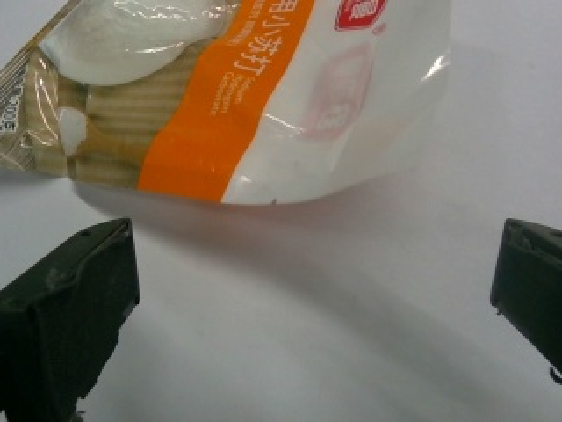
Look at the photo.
what depth is point (452, 301) at
No need to be exact. Somewhere near 130 millimeters.
How much farther from the viewer is point (529, 357) than point (60, 308)? No need to be exact. By about 57 millimeters.
For this image, determine the depth of point (453, 44). No need to be exact. Around 189 millimeters.
point (93, 150) further than 70 millimeters from cam Yes
